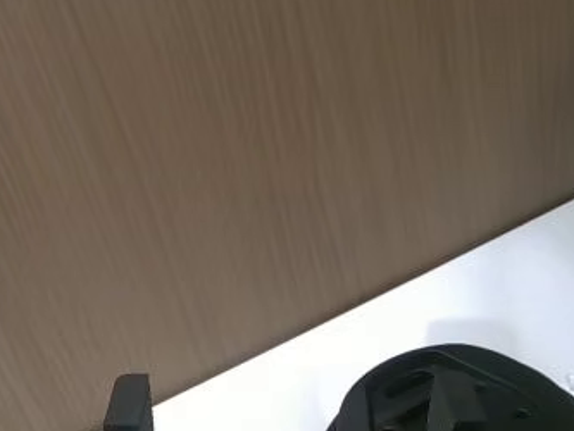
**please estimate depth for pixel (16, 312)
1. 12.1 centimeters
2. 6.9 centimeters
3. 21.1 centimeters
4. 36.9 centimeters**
4. 36.9 centimeters

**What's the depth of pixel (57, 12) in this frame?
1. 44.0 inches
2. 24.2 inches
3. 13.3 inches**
3. 13.3 inches

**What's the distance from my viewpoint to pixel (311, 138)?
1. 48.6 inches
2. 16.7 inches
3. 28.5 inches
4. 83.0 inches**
2. 16.7 inches

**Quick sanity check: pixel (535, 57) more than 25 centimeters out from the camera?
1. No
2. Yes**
2. Yes

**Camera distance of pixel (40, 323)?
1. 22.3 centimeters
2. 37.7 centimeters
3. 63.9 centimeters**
2. 37.7 centimeters

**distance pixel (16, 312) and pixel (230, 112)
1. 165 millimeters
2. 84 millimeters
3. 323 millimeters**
1. 165 millimeters

